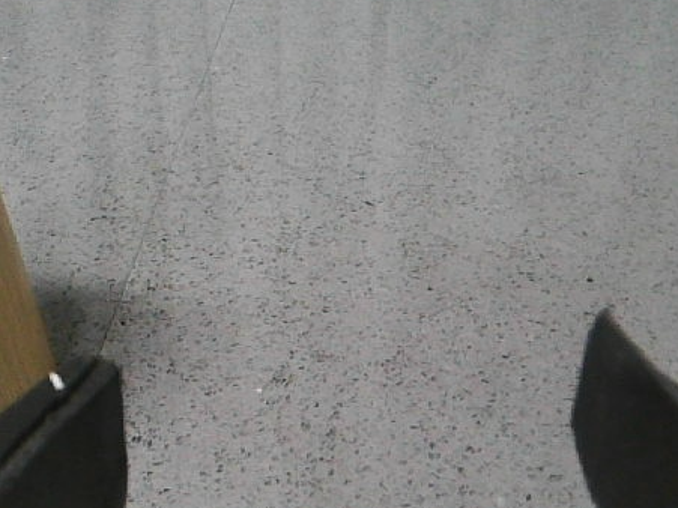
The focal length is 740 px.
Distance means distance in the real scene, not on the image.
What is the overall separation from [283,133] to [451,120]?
0.115m

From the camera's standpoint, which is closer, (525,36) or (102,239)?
(102,239)

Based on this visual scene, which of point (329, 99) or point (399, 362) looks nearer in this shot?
point (399, 362)

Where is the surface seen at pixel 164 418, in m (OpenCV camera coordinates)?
(-0.074, 0.069, 0.320)

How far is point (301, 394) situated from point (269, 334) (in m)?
0.038

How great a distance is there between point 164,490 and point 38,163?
0.246 meters

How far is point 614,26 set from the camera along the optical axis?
61.4 cm

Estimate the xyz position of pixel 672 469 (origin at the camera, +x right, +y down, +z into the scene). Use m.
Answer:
(0.038, 0.024, 0.088)

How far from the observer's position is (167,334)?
0.354 metres

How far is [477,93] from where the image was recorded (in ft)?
1.734

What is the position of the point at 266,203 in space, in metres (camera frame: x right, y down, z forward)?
(-0.042, -0.029, 0.430)

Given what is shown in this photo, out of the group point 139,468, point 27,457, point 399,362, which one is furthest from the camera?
point 399,362

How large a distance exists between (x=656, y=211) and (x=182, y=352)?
27.7 cm

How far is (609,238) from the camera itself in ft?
1.352

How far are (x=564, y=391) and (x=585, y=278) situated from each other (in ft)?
0.251

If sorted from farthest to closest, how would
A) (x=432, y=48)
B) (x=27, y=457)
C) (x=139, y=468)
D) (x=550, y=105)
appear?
(x=432, y=48)
(x=550, y=105)
(x=139, y=468)
(x=27, y=457)

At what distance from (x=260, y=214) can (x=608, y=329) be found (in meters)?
0.322

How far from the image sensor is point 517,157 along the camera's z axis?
0.469 metres

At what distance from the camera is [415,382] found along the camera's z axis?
33.6cm

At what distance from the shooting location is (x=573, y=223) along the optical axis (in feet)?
1.379

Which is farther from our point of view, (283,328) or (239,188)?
(239,188)

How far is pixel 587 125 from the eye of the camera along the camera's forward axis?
19.61 inches

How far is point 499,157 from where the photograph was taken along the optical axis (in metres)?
0.469
